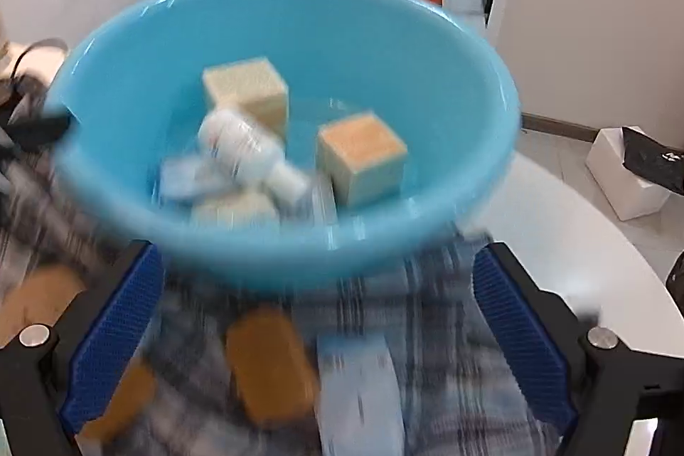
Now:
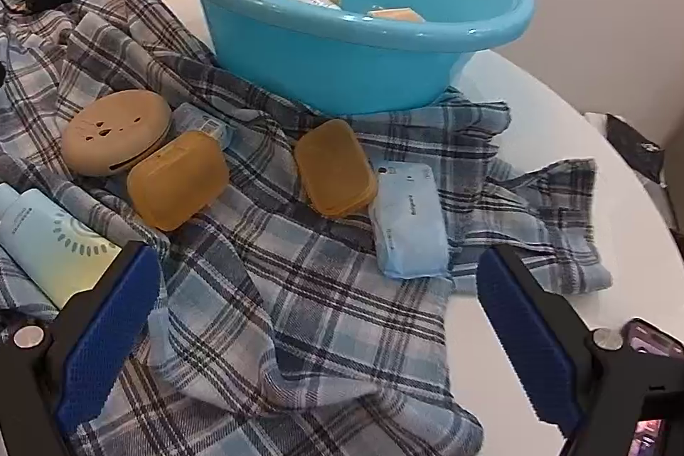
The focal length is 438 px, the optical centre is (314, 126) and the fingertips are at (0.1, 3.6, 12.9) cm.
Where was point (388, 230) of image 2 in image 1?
[331, 443]
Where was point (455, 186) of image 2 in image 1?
[423, 357]
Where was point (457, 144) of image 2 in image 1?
[426, 308]
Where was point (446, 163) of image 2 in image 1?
[413, 329]
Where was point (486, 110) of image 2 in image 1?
[464, 253]
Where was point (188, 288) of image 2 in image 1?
out of view
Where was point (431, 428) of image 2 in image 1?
out of view
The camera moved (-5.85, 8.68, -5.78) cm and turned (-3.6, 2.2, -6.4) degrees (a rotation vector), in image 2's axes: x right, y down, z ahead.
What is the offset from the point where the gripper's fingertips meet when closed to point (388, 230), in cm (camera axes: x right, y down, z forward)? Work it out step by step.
Match in image 1: (331, 443)
Lens distortion: too large to triangulate
Depth ≈ 24.5 cm
Right of the camera ≈ 4.3 cm
Down from the camera ≈ 6.0 cm
From the fingertips = (right, down, depth) - fingertips = (4.3, 6.0, 24.5) - (0.1, 3.6, 12.9) = (4.2, 2.4, 11.6) cm
Between the fingers? no
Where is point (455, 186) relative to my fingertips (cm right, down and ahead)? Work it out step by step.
Match in image 1: (423, 357)
Lens distortion: too large to triangulate
Depth ≈ 29.9 cm
Right of the camera ≈ 10.0 cm
Down from the camera ≈ 4.3 cm
From the fingertips = (right, down, depth) - fingertips = (10.0, 4.3, 29.9) - (0.1, 3.6, 12.9) = (9.9, 0.7, 17.0) cm
Between the fingers? no
